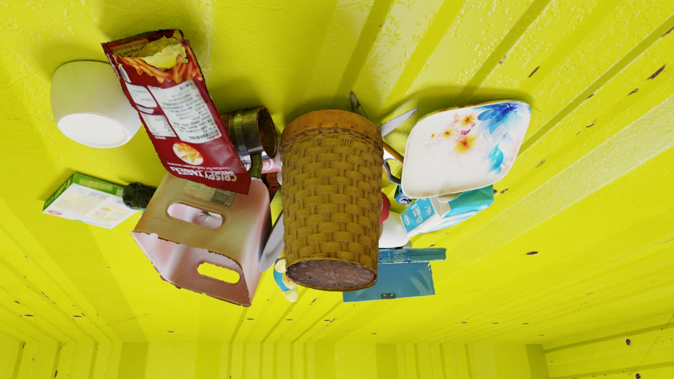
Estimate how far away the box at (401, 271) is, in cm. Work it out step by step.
Edges: (342, 292), (433, 285)
True size across the line of sight ≈ 20.3 cm
Apparent size = sqrt((433 - 342)^2 + (292 - 285)^2) = 91 px
Focal length ≈ 480 px
Depth = focal length * true size / apparent size = 480 * 20.3 / 91 = 107.1 cm
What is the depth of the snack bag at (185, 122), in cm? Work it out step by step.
Edges: (148, 31), (220, 189)
True size across the line of sight ≈ 20.7 cm
Apparent size = sqrt((220 - 148)^2 + (189 - 31)^2) = 174 px
Depth = focal length * true size / apparent size = 480 * 20.7 / 174 = 57.1 cm
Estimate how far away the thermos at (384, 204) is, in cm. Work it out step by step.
Edges: (278, 171), (388, 215)
True size across the line of sight ≈ 20.8 cm
Apparent size = sqrt((388 - 278)^2 + (215 - 171)^2) = 118 px
Depth = focal length * true size / apparent size = 480 * 20.8 / 118 = 84.6 cm
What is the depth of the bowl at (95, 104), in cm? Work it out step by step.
Edges: (51, 110), (136, 110)
True size across the line of sight ≈ 10.7 cm
Apparent size = 136 - 51 = 85 px
Depth = focal length * true size / apparent size = 480 * 10.7 / 85 = 60.4 cm
